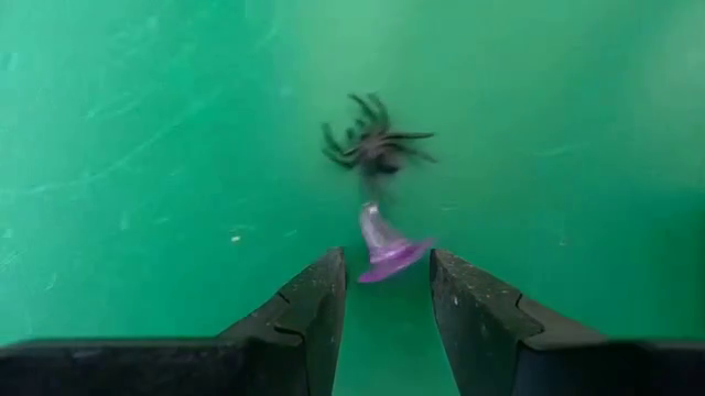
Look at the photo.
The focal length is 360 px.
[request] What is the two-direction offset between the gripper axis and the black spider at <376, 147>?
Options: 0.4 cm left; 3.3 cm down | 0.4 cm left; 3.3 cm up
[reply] 0.4 cm left; 3.3 cm up
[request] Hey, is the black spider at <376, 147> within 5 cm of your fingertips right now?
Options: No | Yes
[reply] Yes
